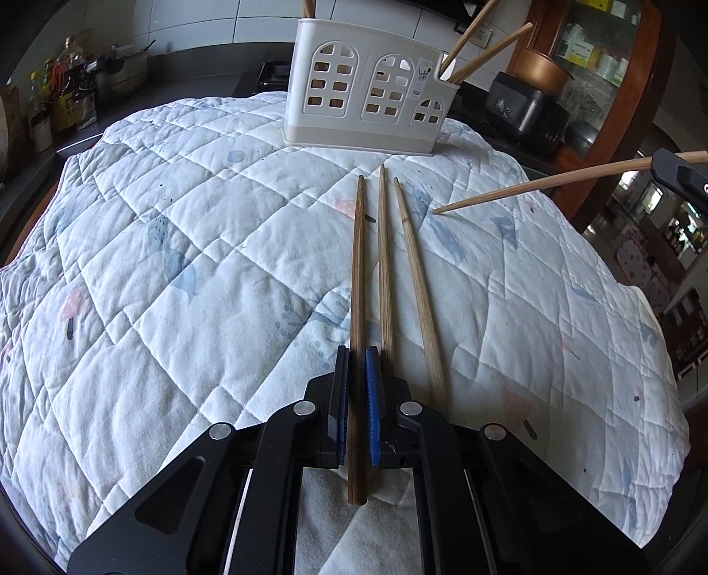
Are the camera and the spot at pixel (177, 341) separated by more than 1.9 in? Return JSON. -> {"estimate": true}
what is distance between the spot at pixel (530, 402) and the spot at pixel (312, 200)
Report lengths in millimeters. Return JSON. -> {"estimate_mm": 205}
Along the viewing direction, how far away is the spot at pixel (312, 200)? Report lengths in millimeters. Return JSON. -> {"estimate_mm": 198}
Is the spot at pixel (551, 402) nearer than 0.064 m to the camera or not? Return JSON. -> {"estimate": false}
